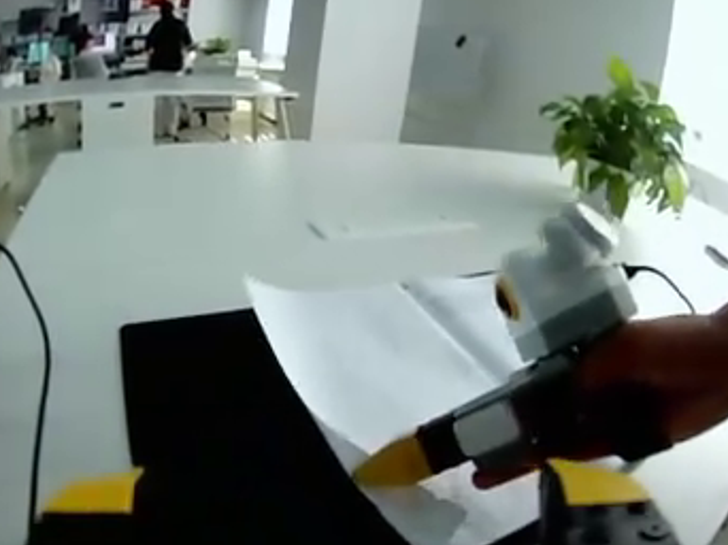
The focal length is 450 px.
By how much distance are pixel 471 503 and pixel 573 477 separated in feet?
0.650

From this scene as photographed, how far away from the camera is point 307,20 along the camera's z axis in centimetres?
271.9

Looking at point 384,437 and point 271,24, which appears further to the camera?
point 271,24

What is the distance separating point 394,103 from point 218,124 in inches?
77.35

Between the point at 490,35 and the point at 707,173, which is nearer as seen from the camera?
the point at 707,173

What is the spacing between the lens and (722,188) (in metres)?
1.802

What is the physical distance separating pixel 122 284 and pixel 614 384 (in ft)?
1.498

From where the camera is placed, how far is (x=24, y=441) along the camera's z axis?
0.234 metres

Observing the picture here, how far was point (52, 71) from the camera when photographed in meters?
2.424

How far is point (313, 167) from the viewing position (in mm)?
931

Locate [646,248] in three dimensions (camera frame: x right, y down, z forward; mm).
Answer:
(602, -50, 819)

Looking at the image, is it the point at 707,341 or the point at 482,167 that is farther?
the point at 482,167

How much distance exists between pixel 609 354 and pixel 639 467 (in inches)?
7.33

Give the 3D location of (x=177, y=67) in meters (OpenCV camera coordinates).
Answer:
(-1.893, -2.110, 3.960)

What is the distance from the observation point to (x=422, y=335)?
0.418m

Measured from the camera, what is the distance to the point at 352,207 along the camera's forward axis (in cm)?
73.4

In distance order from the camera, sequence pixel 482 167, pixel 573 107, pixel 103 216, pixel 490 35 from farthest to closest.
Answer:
pixel 490 35, pixel 482 167, pixel 573 107, pixel 103 216

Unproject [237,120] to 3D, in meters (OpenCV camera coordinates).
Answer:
(-1.226, -1.486, 4.067)

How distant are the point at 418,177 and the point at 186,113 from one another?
12.548 ft

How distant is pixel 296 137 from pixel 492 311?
2.837 m

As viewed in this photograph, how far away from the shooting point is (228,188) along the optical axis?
75.0cm

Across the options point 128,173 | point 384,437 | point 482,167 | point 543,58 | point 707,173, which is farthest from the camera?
point 543,58

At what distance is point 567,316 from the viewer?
216mm
